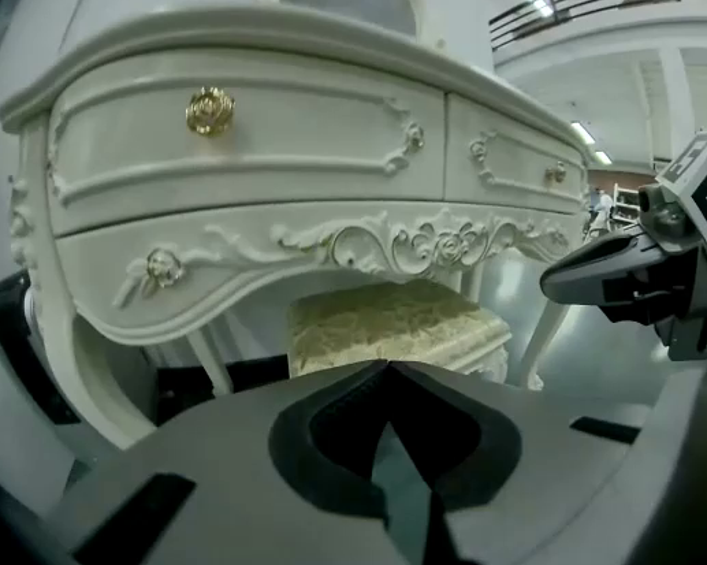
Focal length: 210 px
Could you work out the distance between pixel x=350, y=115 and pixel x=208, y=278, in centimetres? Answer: 16.4 cm.
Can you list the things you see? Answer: I see a white carved dressing table with drawers, a cushioned stool, gripper parts and ceiling lights.
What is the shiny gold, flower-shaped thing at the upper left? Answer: It is a drawer knob.
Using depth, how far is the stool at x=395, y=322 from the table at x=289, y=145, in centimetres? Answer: 26.2 cm.
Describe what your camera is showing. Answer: A wrist camera view shows ornate pale furniture up close in a bright indoor space, with dark gripper parts in the foreground and on the right.
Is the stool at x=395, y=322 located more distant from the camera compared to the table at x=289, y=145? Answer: Yes.
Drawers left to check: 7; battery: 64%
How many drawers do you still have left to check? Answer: 7 drawers
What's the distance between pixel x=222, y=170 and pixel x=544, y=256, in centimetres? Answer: 43.1 cm.
